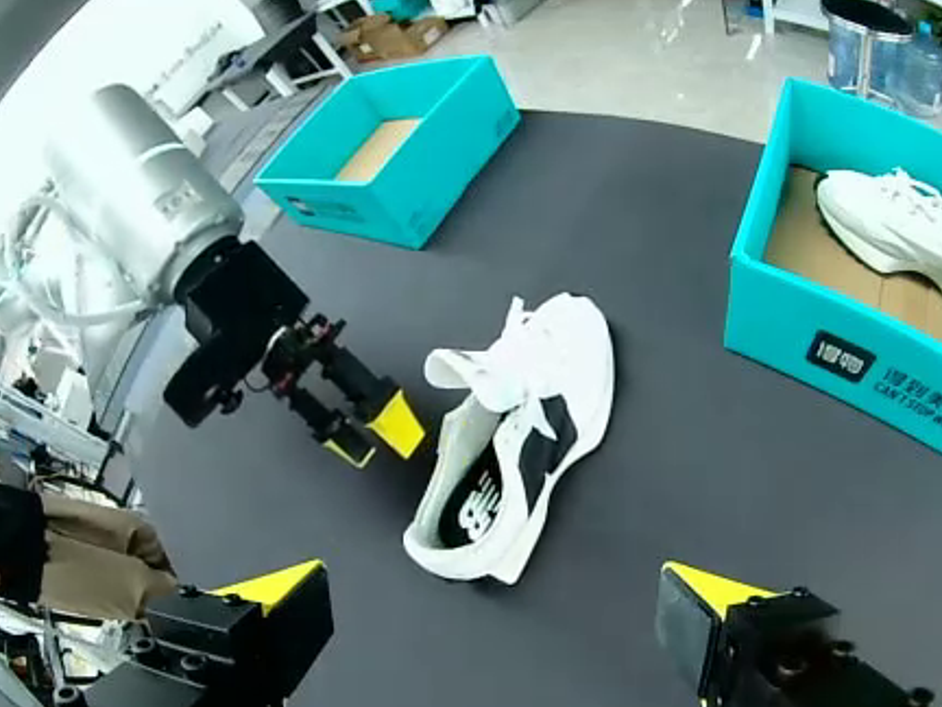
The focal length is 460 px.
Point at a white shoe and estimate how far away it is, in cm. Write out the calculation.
Location: (537, 411)
Edge pixels: (442, 428), (593, 447)
Apparent span = √((593 - 442)² + (447 - 428)²) = 152 px
Real span ≈ 14.0 cm
Depth = focal length × real span / apparent span = 460 × 14.0 / 152 = 42.4 cm
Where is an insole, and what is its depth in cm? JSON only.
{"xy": [474, 505], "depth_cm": 40.8}
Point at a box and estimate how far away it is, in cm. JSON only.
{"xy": [877, 345], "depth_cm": 25.3}
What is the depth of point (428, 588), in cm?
44.1
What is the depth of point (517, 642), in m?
0.39
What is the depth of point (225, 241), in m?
0.26
